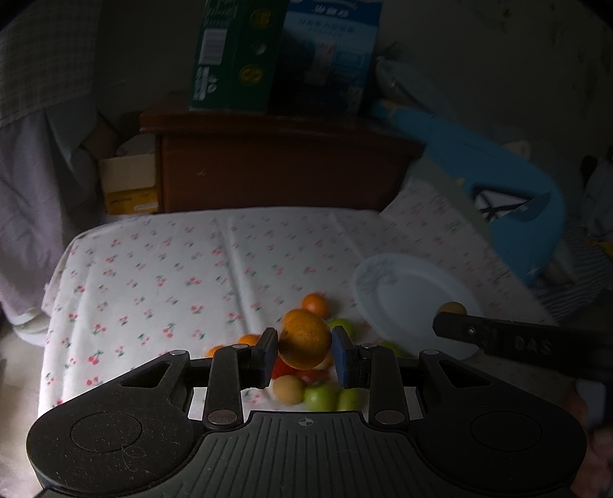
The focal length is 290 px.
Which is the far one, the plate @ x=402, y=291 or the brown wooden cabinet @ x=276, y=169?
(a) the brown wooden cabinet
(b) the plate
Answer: (a)
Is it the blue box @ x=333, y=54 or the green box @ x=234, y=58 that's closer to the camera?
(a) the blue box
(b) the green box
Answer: (b)
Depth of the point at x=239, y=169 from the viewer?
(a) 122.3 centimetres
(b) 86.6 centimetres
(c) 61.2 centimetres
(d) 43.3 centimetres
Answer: (d)
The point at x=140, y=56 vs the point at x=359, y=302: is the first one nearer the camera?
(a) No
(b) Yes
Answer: (a)
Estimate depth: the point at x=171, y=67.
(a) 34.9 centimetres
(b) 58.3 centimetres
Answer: (b)
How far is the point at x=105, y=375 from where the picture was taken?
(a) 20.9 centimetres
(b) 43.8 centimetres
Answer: (a)
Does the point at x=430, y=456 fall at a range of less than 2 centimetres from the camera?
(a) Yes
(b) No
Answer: (b)
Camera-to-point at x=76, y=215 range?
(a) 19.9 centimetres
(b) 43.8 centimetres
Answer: (b)
